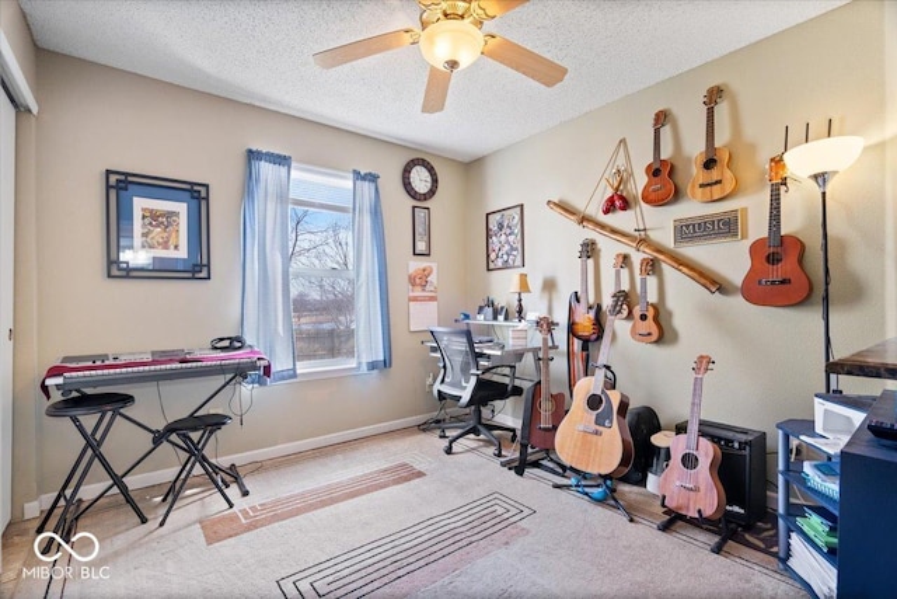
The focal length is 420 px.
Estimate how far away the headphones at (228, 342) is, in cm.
283.6
